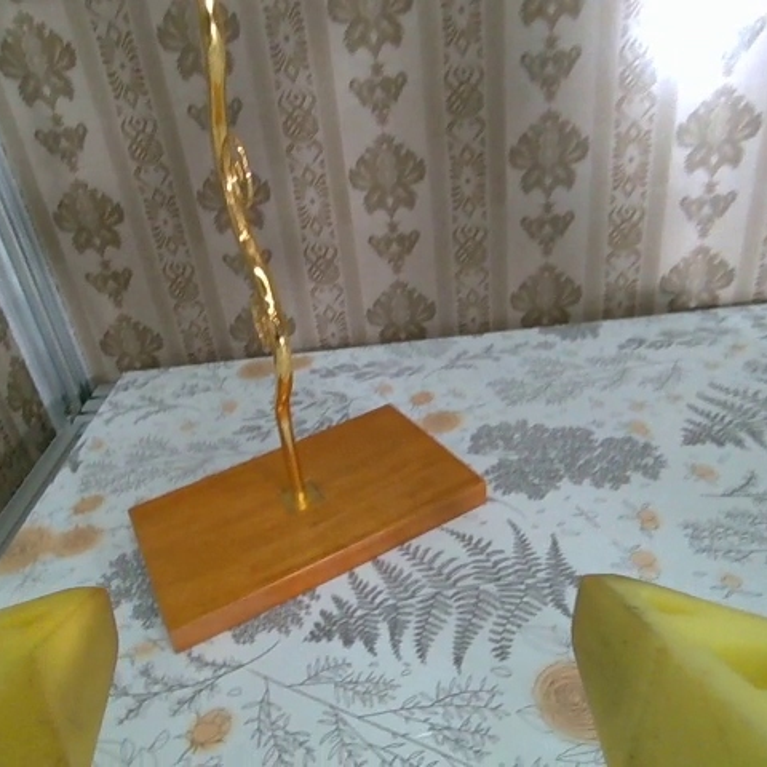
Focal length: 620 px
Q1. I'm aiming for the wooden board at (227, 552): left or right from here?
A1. left

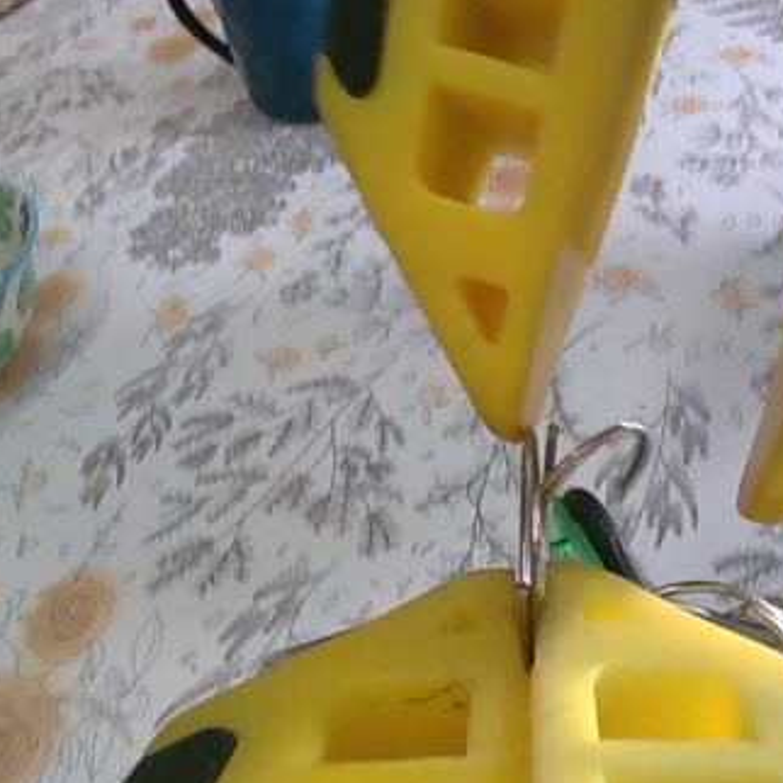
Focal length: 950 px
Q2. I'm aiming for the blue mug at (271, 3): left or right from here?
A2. left

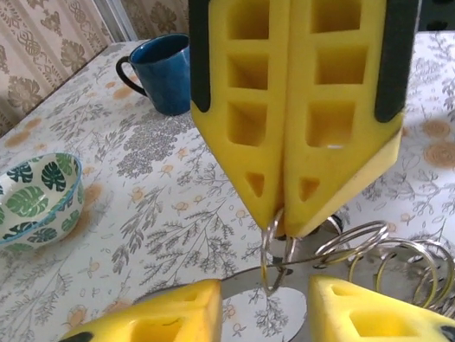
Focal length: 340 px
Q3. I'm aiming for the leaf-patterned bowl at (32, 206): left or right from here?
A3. left

